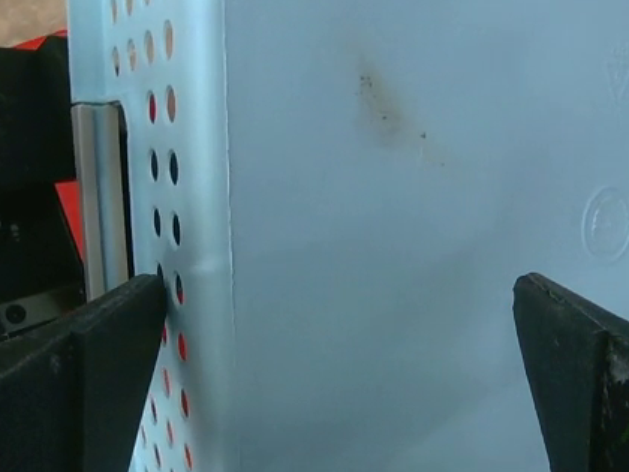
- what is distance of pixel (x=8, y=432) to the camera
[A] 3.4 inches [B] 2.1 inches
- A
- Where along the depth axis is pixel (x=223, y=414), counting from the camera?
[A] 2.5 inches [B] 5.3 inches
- B
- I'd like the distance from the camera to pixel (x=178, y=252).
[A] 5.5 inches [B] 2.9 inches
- A
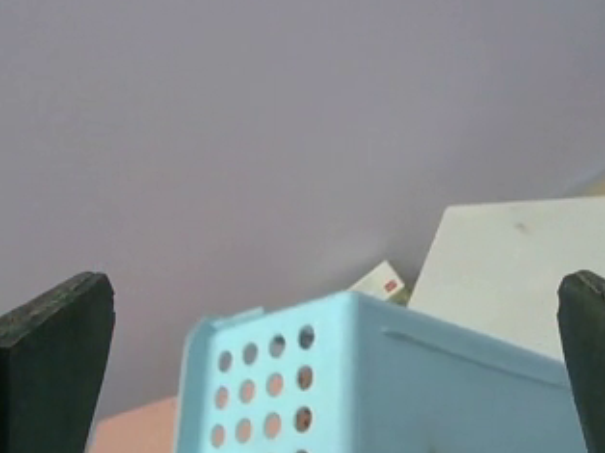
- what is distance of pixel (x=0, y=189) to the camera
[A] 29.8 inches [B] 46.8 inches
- A
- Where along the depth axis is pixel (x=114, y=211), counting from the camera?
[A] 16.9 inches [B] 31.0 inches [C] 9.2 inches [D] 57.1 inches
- B
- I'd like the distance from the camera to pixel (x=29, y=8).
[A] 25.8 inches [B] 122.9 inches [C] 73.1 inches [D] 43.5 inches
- A
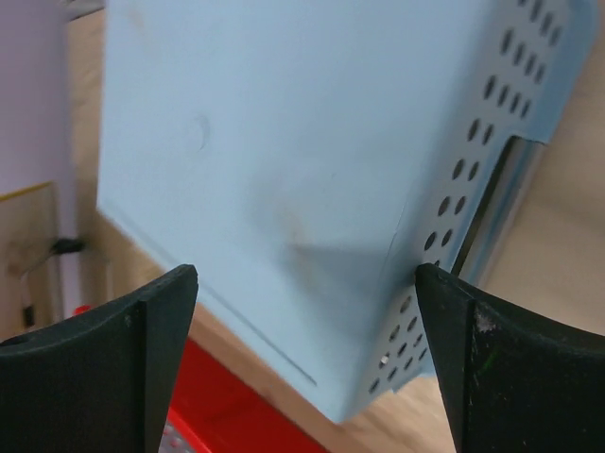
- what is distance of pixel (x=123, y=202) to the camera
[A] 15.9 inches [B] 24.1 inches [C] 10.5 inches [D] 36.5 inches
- C
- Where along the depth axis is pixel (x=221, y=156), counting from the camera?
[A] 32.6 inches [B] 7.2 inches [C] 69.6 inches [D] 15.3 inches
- B
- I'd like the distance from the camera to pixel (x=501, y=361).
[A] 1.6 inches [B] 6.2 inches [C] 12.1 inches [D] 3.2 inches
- D
